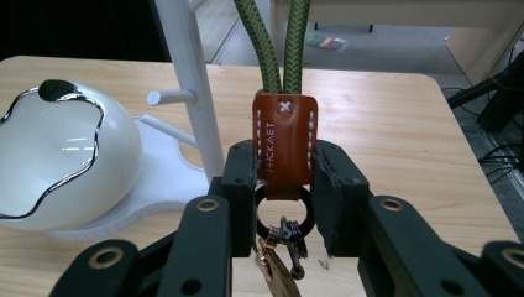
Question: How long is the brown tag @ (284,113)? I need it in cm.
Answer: Estimated 3.7 cm.

